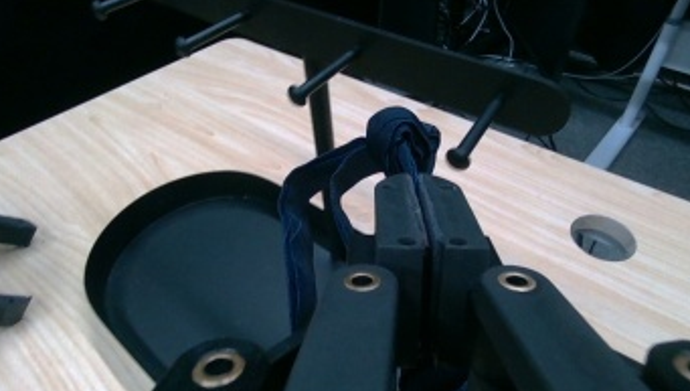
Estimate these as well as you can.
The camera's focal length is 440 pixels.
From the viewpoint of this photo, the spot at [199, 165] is 17.3 inches away.
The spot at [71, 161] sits 18.0 inches from the camera.
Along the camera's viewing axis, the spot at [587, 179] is 15.1 inches out.
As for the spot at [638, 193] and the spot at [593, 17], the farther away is the spot at [593, 17].
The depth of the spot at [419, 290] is 3.2 inches.
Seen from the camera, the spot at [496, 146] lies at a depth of 16.8 inches.
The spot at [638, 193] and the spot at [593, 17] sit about 67.8 inches from each other.
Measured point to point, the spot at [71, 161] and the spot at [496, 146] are 16.6 inches apart.
